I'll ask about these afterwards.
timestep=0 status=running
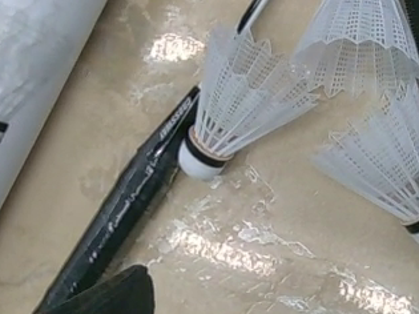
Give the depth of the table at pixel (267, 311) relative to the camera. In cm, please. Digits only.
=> 29.1
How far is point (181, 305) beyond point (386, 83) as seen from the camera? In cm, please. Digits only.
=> 5.1
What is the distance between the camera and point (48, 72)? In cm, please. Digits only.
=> 33.2
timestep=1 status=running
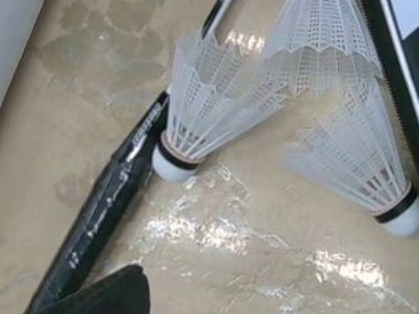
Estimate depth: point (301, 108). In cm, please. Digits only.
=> 29.3
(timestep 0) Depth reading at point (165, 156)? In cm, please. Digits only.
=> 29.9
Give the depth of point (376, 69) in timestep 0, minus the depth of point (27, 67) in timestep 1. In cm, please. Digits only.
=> -11.2
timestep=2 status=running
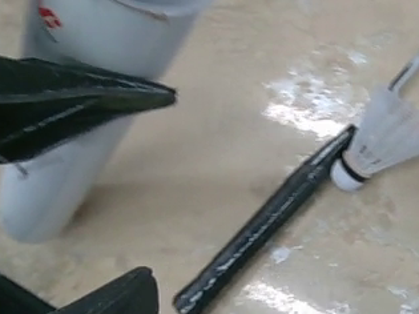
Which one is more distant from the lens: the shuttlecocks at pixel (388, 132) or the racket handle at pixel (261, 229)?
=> racket handle
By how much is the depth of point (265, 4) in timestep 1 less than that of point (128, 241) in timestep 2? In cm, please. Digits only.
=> 21.0
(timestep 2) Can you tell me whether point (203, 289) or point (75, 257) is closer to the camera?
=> point (203, 289)
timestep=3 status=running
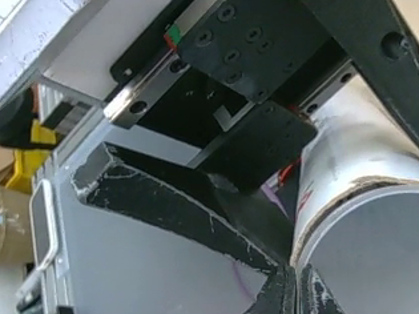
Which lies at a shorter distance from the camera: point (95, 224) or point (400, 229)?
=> point (400, 229)
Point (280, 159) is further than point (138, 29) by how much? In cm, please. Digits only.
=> 6.3
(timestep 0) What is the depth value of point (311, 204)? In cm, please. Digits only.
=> 28.1
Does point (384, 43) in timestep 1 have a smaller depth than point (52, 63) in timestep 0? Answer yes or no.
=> yes
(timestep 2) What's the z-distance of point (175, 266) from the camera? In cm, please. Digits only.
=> 47.3
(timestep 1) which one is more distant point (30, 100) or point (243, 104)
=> point (30, 100)
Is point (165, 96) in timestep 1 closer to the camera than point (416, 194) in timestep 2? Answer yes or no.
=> yes
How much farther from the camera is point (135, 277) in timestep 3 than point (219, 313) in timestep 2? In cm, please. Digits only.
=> 28.9
